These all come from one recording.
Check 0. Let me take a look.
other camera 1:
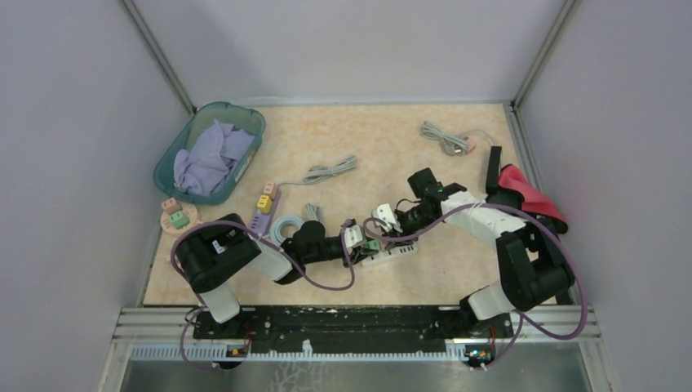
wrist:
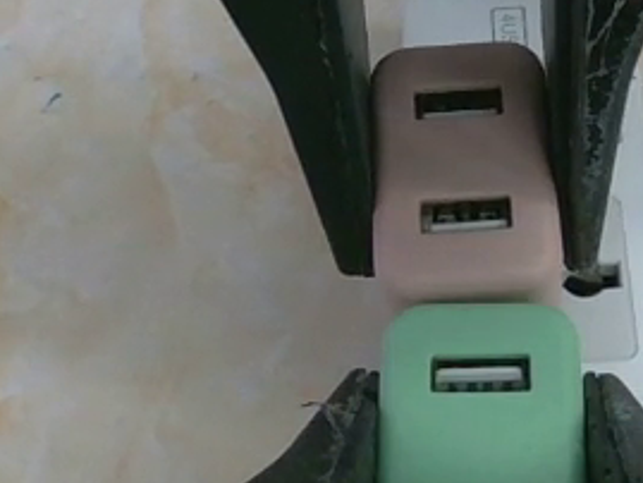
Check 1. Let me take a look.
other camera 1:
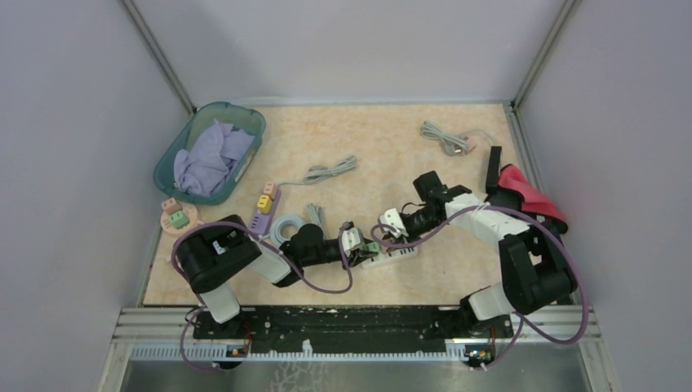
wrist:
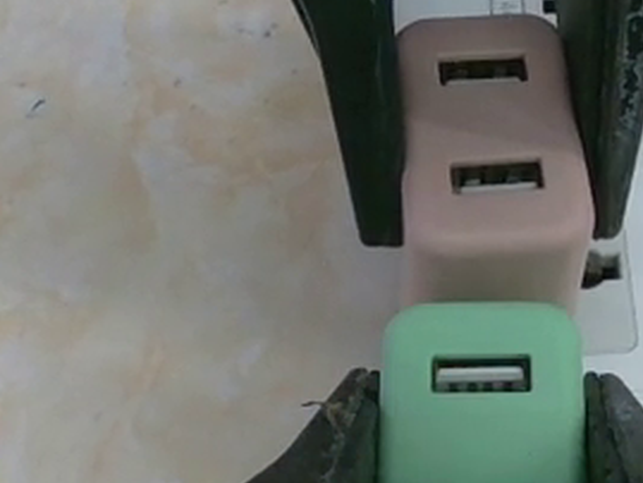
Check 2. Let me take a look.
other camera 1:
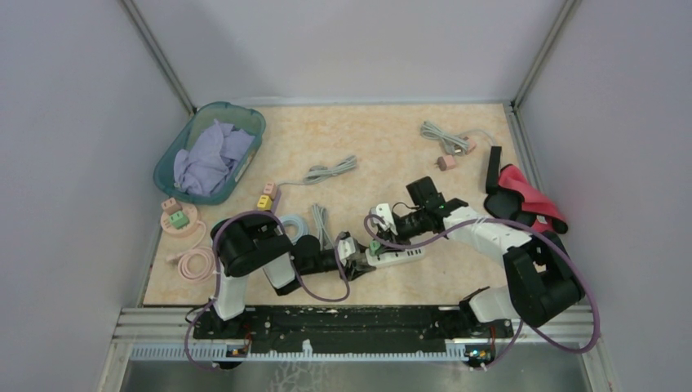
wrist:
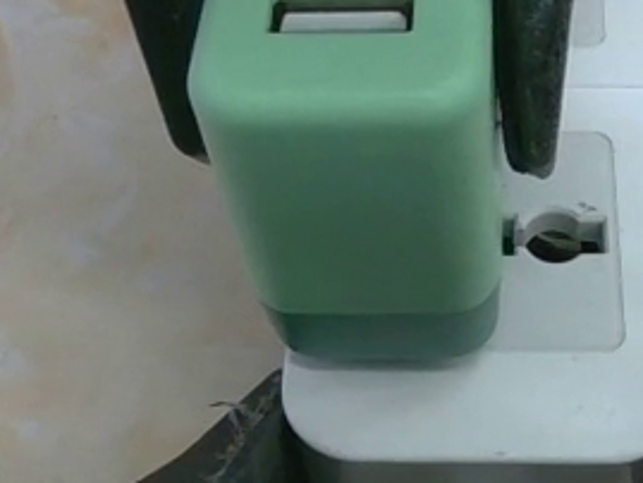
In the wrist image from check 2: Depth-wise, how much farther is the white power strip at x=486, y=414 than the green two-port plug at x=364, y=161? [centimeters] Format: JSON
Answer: {"estimate_cm": 2.9}
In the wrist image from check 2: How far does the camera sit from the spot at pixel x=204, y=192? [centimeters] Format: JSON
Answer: {"estimate_cm": 19.8}
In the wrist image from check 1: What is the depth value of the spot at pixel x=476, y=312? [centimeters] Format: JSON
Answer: {"estimate_cm": 13.2}
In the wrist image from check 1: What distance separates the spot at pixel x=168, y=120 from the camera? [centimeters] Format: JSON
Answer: {"estimate_cm": 26.4}
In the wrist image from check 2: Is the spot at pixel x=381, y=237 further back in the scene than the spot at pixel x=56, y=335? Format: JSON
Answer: {"estimate": false}
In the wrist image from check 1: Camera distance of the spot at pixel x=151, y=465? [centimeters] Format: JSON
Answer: {"estimate_cm": 21.6}
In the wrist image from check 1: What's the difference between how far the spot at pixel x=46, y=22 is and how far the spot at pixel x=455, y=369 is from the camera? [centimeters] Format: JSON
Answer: {"estimate_cm": 16.2}
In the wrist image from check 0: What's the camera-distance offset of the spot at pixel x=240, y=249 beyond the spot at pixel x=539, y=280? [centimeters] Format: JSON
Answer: {"estimate_cm": 10.2}
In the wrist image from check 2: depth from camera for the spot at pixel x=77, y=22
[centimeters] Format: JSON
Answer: {"estimate_cm": 22.7}
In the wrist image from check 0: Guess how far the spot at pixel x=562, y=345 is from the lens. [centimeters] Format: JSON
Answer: {"estimate_cm": 12.7}
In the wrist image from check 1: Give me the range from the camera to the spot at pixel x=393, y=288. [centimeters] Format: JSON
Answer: {"estimate_cm": 22.7}
